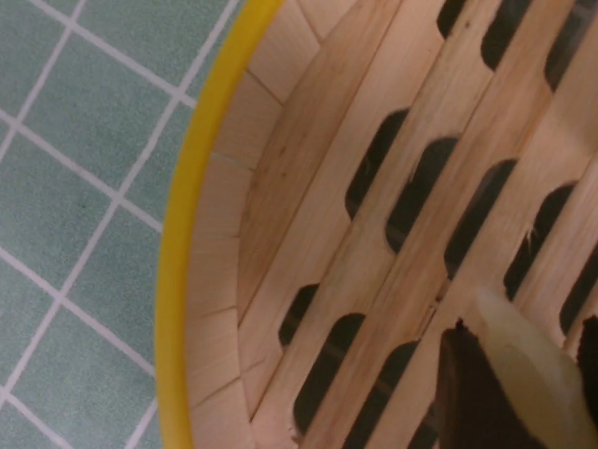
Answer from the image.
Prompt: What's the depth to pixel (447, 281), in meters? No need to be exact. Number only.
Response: 0.14

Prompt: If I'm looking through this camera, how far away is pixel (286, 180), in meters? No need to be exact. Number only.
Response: 0.15

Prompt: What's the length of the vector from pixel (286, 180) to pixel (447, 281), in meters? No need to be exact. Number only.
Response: 0.05

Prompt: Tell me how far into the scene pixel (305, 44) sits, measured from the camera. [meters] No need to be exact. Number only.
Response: 0.14

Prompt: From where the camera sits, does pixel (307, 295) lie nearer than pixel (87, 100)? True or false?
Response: true

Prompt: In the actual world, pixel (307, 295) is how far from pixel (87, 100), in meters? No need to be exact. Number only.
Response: 0.11

